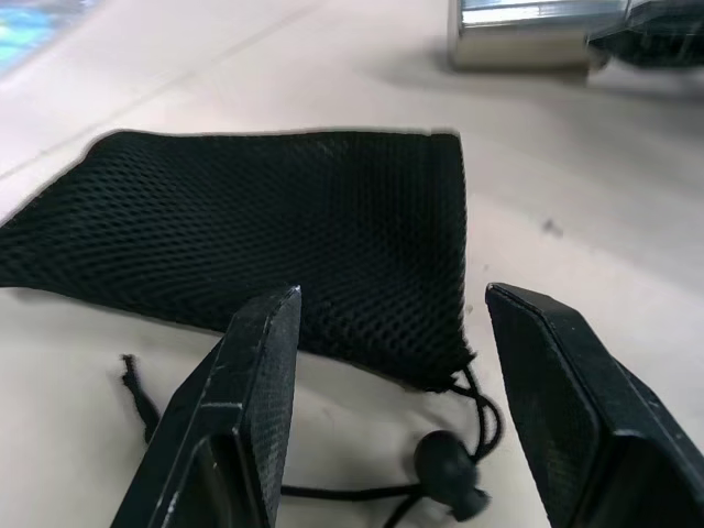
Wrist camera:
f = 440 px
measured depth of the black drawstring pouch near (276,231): 15cm
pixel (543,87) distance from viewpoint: 22cm
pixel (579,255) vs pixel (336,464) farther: pixel (579,255)
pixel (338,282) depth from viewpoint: 13cm
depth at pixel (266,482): 7cm
